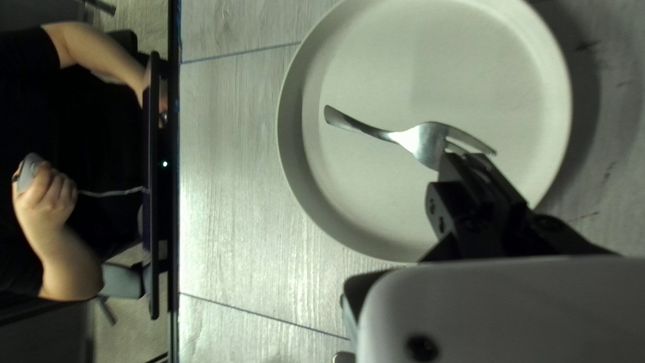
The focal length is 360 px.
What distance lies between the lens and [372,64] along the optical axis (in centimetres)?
34.0

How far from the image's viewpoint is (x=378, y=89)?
1.110 ft

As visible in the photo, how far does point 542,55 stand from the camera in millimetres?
267

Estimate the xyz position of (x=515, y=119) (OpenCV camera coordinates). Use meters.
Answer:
(0.153, -0.048, 0.283)

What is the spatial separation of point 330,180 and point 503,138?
0.521ft

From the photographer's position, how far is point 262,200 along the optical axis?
0.406 m

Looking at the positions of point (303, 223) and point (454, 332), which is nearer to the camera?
point (454, 332)

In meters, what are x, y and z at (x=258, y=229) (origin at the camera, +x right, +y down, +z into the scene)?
(-0.070, 0.054, 0.409)

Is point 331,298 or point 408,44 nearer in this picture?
point 408,44

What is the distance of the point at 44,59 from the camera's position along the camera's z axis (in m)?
0.670

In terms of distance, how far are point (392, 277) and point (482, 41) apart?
0.277 m

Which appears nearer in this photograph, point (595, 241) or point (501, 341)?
point (501, 341)

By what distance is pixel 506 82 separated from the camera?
0.939 ft

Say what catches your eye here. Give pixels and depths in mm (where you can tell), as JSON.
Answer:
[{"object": "fork", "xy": [398, 136]}, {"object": "plate", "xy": [453, 61], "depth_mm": 306}]

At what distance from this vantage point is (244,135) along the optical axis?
0.417m

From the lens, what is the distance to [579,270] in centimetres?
8.2

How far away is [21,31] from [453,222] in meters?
0.859

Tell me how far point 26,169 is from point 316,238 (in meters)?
0.535
